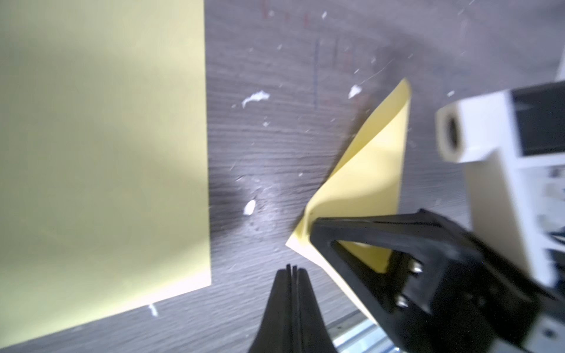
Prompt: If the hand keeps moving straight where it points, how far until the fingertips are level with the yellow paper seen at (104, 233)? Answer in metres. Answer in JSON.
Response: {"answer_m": 0.005}

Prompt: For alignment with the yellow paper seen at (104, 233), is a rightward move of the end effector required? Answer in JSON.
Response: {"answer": false}

